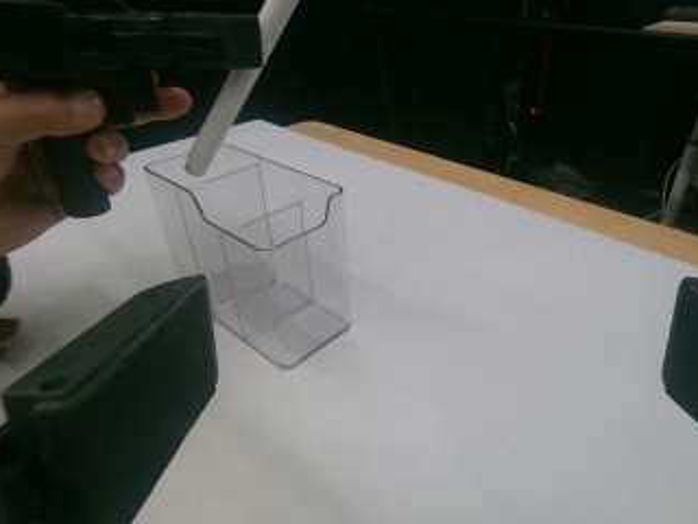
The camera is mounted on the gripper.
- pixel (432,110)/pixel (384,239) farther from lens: pixel (432,110)
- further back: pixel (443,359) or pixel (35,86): pixel (443,359)
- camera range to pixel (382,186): 0.523 meters
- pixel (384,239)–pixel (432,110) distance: 1.303 meters
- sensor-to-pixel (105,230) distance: 0.461 meters
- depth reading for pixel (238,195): 0.325 meters
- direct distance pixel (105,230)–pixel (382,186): 0.278 meters
